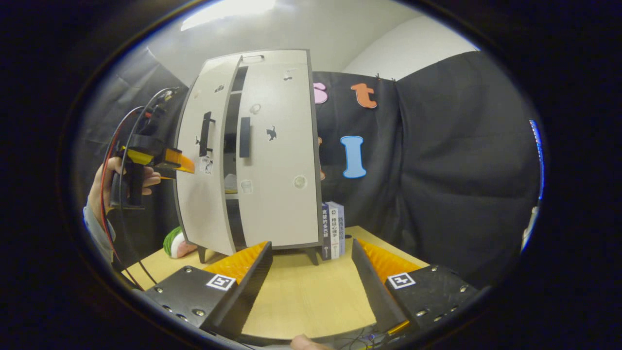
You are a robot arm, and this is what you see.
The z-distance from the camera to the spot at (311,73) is 493 mm.
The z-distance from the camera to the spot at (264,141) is 477 mm.
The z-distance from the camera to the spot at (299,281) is 399 mm.
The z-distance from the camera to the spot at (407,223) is 1006 mm.
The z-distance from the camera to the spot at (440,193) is 743 mm.
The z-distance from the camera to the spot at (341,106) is 992 mm.
